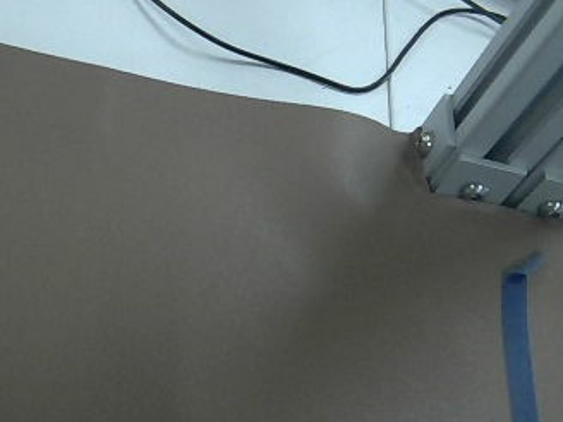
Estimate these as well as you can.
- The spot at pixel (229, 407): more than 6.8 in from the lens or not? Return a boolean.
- true
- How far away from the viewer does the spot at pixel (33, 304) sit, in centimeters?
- The range from the camera to the spot at pixel (33, 304) is 24.3 cm.
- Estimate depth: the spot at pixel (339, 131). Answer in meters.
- The distance from the camera to the spot at pixel (339, 131) is 0.323 m.
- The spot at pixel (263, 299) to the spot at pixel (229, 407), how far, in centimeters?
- Measured point to point, the spot at pixel (263, 299) and the spot at pixel (229, 407) are 4.1 cm apart.
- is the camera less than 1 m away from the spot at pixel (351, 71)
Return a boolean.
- true
